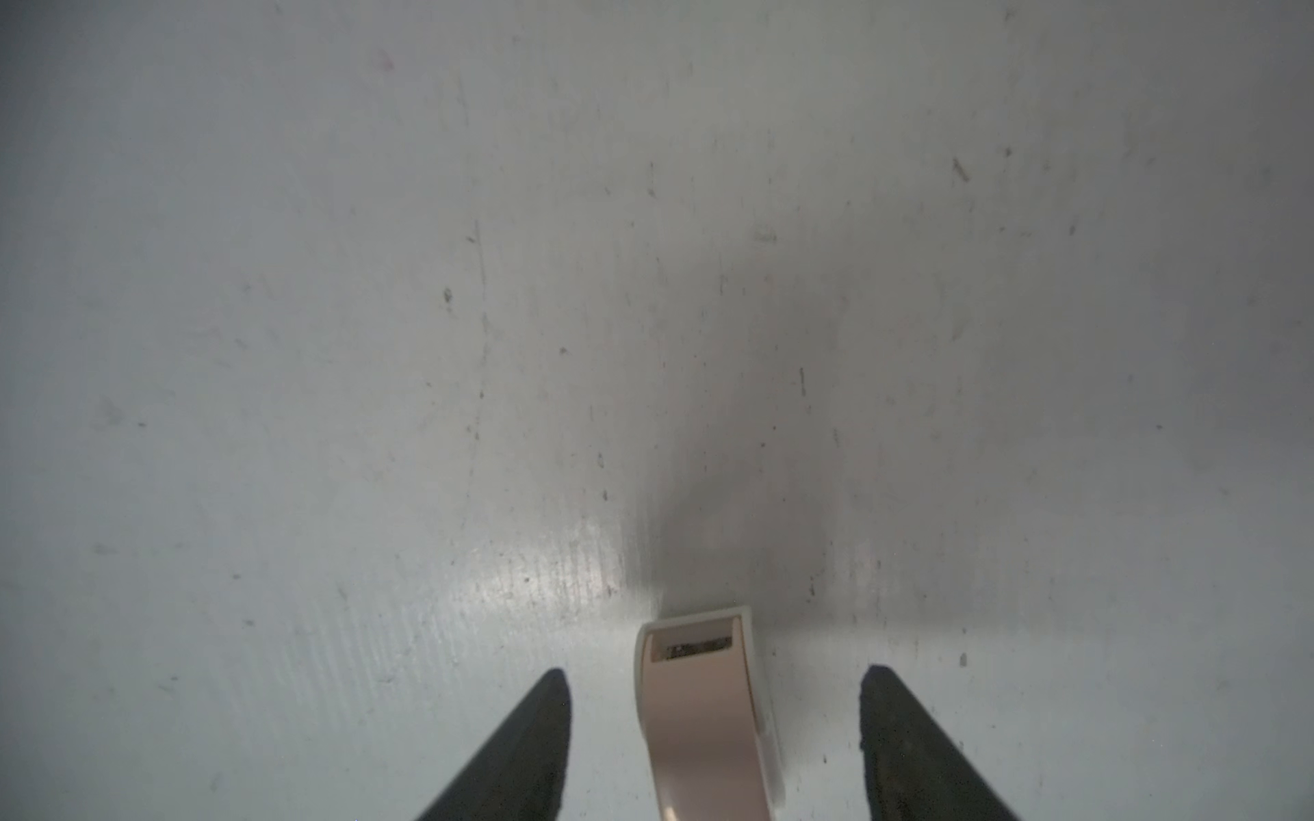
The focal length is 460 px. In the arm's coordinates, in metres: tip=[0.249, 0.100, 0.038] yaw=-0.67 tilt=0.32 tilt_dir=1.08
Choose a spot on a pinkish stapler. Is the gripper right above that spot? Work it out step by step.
Pinkish stapler: at (699, 711)
Spot straight below the gripper: (712, 680)
Gap right in the image ≈ -0.002 m
Gap up in the image ≈ -0.005 m
Image right, in the arm's axes = (cos(yaw), sin(yaw)) = (cos(-0.67), sin(-0.67)) = (0.784, -0.621)
Image up, in the arm's axes = (-sin(yaw), cos(yaw)) = (0.621, 0.784)
Move = gap right · image right + gap up · image up = -0.002 · (0.784, -0.621) + (-0.005) · (0.621, 0.784) = (-0.005, -0.003) m
Goal = tip + move = (0.249, 0.100) + (-0.005, -0.003) = (0.244, 0.097) m
Length of the move = √((-0.005)² + (-0.003)²) = 0.006 m
Lined up (within 0.02 m)? 0.006 < 0.02, so yes
